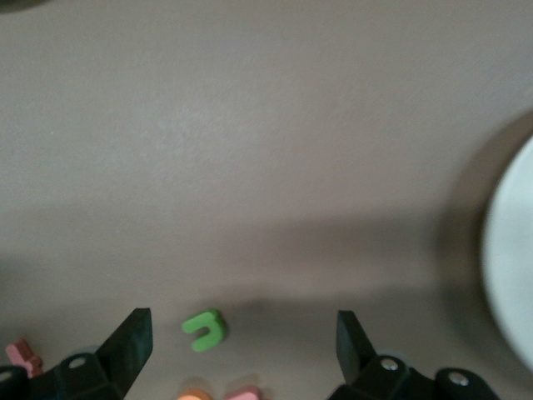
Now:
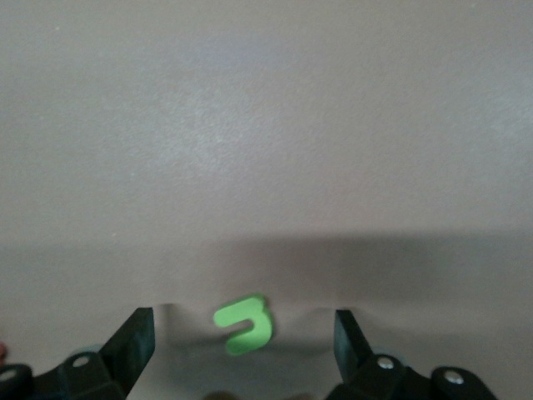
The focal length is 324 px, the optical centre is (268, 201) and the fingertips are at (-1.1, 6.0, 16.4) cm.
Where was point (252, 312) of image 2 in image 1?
[208, 322]
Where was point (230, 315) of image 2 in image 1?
[193, 324]
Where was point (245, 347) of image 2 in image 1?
[205, 345]
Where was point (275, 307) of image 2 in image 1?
[226, 317]
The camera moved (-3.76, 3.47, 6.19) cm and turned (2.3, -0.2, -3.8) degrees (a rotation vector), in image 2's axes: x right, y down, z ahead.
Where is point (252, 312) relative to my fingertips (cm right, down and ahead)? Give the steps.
In image 1: (208, 322)
Lens distortion: small
Without the rotation = (208, 322) rotated by (-2.3, 0.2, 3.8) degrees = (200, 333)
Disparity in x = 200 - 252 = -52 px
Pixels from centre = 200 - 268 = -68 px
Depth = (focal length * move right - pixels from centre * move ahead) / disparity = (324 * (-3.76) - (-68) * 6.19) / (-52) = (-1218.24 - (-420.92)) / (-52) = -797.32 / (-52) = 15.3 cm
Right of the camera = (x - centre x) * depth / focal length = (252 - 268) * 15.3 / 324 = -0.8 cm
Down from the camera = (y - centre y) * depth / focal length = (312 - 201) * 15.3 / 324 = 5.2 cm
Offset = (right, down, depth) - fingertips = (-0.8, 5.2, 15.3) - (-1.1, 6.0, 16.4) = (0.3, -0.8, -1.1) cm
If I closed now, would that point be between the fingertips? yes
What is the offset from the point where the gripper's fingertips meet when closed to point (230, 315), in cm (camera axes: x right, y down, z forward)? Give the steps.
In image 1: (193, 324)
Lens distortion: small
Without the rotation = (193, 324) rotated by (-2.3, 0.2, 3.8) degrees = (184, 334)
Disparity in x = 184 - 230 = -46 px
Pixels from centre = 184 - 268 = -84 px
Depth = (focal length * move right - pixels from centre * move ahead) / disparity = (324 * (-3.76) - (-84) * 6.19) / (-46) = (-1218.24 - (-519.96)) / (-46) = -698.28 / (-46) = 15.2 cm
Right of the camera = (x - centre x) * depth / focal length = (230 - 268) * 15.2 / 324 = -1.8 cm
Down from the camera = (y - centre y) * depth / focal length = (315 - 201) * 15.2 / 324 = 5.3 cm
Offset = (right, down, depth) - fingertips = (-1.8, 5.3, 15.2) - (-1.1, 6.0, 16.4) = (-0.7, -0.7, -1.2) cm
If I closed now, would that point be between the fingertips? yes
